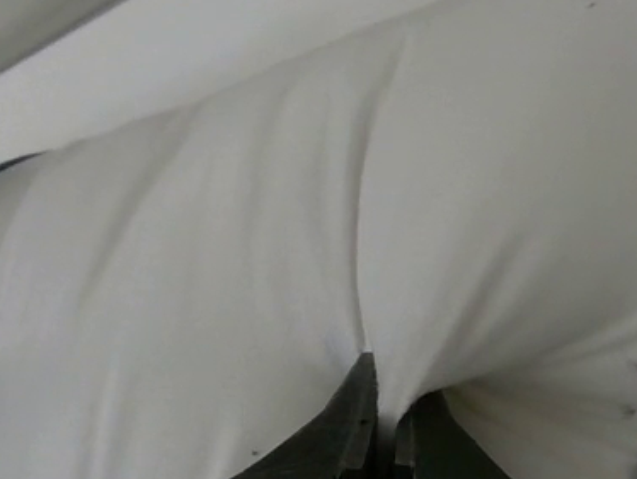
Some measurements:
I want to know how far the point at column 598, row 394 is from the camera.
5.6 in.

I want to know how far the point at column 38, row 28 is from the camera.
25.4 in.

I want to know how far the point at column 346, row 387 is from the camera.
4.7 in.

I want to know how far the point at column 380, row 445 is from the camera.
3.7 in.

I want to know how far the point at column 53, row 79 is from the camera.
25.3 in.

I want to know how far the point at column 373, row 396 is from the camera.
4.5 in.

